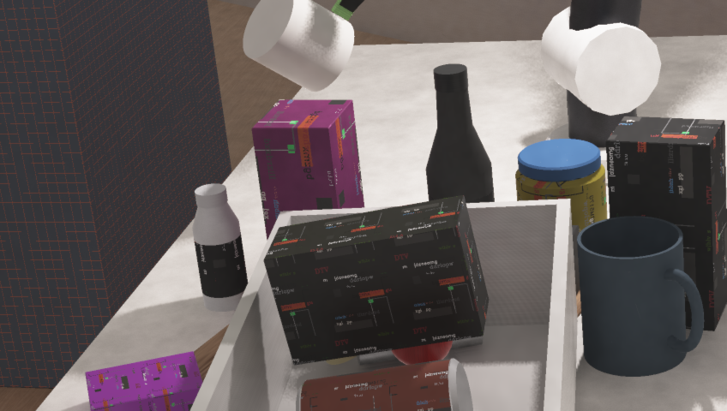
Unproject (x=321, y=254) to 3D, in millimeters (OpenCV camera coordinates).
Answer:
(-33, 38, 1263)

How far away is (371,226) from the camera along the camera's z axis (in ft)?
4.206

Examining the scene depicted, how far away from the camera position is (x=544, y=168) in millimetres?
1538

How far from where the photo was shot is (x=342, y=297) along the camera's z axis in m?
1.275

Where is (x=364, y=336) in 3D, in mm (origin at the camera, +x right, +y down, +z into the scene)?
(1, 103, 1285)

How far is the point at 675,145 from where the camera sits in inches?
54.45

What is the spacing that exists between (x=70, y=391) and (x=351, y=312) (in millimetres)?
321

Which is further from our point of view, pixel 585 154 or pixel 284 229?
pixel 585 154

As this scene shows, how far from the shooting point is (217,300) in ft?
5.170

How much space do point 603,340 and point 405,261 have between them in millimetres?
222

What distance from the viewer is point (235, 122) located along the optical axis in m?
4.555

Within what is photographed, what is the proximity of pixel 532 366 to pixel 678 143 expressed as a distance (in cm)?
22.7

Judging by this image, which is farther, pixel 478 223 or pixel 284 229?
pixel 478 223

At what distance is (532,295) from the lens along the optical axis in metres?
1.463

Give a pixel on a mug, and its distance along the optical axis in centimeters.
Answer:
(635, 296), 135.0 centimeters

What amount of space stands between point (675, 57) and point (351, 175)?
762mm

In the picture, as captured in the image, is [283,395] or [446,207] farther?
[283,395]

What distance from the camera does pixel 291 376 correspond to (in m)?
1.432
